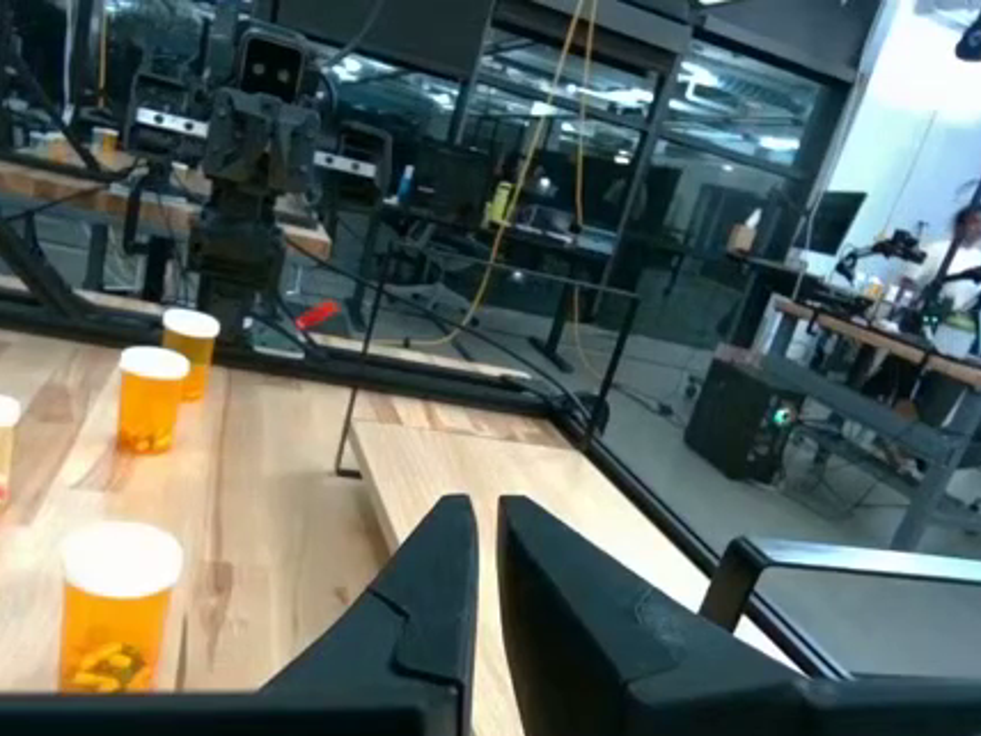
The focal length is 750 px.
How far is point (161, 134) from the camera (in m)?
0.55
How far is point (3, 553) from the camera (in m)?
0.38
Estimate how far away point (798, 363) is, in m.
3.67
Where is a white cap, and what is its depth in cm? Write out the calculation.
Pixel: (120, 553)
Edges: (63, 559), (182, 559)
Apparent span = 182 - 63 = 119 px
Actual span ≈ 4.4 cm
Depth = focal length * actual span / apparent span = 750 * 4.4 / 119 = 27.7 cm
